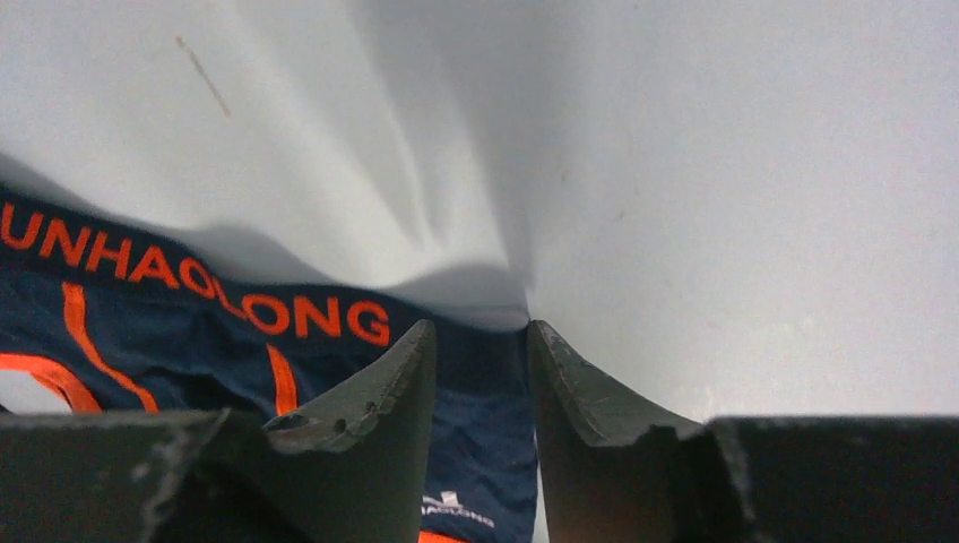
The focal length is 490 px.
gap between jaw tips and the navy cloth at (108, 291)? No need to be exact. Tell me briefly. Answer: About 17 cm from the navy cloth.
